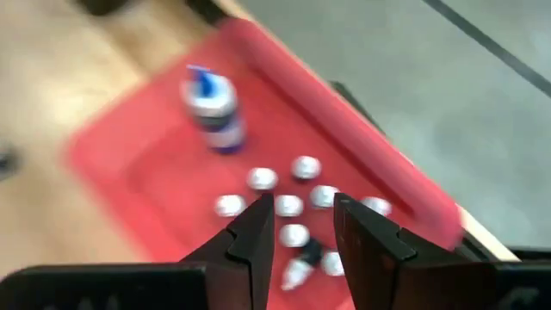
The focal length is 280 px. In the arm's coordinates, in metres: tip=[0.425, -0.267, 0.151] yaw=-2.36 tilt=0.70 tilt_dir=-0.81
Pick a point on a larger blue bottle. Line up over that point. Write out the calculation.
Larger blue bottle: pixel (211, 108)
Going straight down, the gripper lands at: (292, 228)
Offset right in the image ≈ -0.055 m
Offset up in the image ≈ 0.073 m
Image right, in the arm's axes = (cos(yaw), sin(yaw)) = (cos(-2.36), sin(-2.36)) = (-0.710, -0.704)
Image up, in the arm's axes = (-sin(yaw), cos(yaw)) = (0.704, -0.710)
Move = offset right * image right + offset up * image up = -0.055 * (-0.710, -0.704) + 0.073 * (0.704, -0.710) = (0.090, -0.013) m
Goal = tip + move = (0.425, -0.267) + (0.090, -0.013) = (0.515, -0.280) m
Length of the move = sqrt(0.090^2 + (-0.013)^2) = 0.091 m
Already lined up (within 0.02 m)? 0.091 >= 0.02, so no
